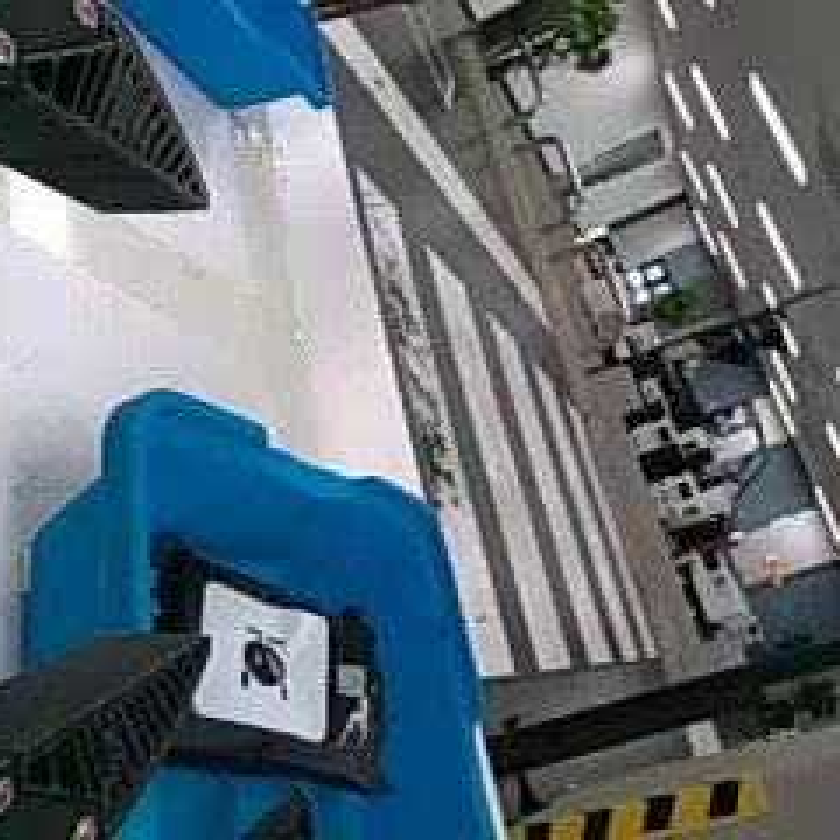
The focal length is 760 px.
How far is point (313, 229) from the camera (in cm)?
63.5
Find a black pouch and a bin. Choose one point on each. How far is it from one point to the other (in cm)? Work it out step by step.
Black pouch: pixel (288, 698), depth ≈ 32.5 cm
Bin: pixel (327, 533), depth ≈ 39.0 cm
Gap in the image plane ≈ 6.1 cm
Depth gap = 39.0 - 32.5 = 6.5 cm
Total distance = sqrt(gap in the image plane^2 + depth gap^2) = sqrt(6.1^2 + 6.5^2) = 8.9 cm
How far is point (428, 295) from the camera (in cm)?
368.4
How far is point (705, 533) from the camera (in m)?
9.384
